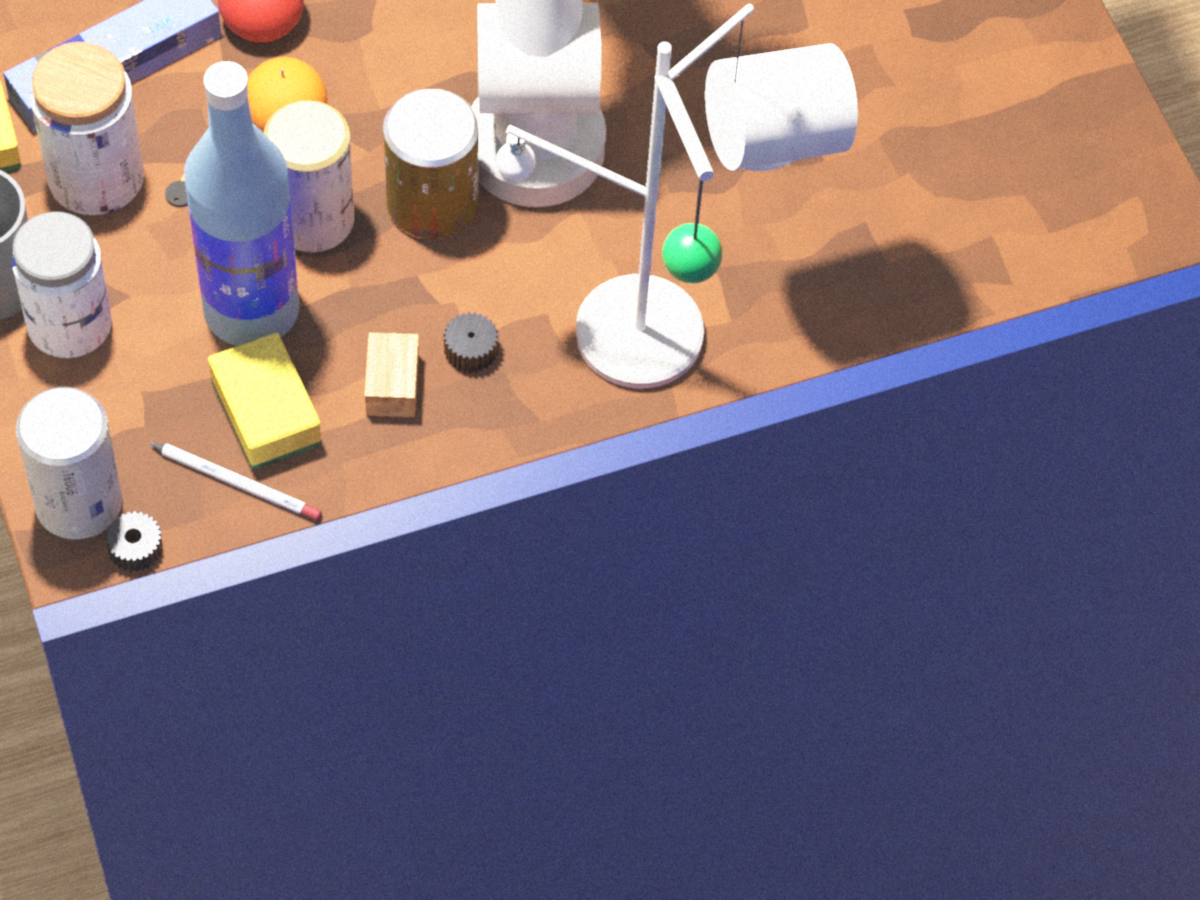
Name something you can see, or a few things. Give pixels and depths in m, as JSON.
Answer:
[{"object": "block", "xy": [391, 375], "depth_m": 2.439}, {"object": "mug", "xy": [781, 107], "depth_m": 2.314}]

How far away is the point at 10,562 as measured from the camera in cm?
339.0

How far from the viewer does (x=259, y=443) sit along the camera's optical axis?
2399 mm

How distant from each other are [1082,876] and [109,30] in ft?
3.542

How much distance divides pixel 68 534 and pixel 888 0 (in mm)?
833

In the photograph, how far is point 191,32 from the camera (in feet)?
8.523

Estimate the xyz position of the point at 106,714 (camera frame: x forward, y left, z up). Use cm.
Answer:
(179.0, 27.9, -14.9)

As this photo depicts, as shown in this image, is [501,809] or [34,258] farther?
[34,258]

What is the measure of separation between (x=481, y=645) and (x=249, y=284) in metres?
0.604

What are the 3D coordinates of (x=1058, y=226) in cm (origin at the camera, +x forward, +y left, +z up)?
(256.6, -37.1, 18.1)

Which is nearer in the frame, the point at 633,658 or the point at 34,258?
the point at 633,658

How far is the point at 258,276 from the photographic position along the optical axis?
239.8cm

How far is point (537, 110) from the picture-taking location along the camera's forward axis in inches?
97.02

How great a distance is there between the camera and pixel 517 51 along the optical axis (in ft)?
7.973

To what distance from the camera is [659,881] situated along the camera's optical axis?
2339 millimetres

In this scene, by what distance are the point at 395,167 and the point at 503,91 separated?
10.5cm

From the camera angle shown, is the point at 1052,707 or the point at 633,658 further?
the point at 1052,707

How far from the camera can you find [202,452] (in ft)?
7.985
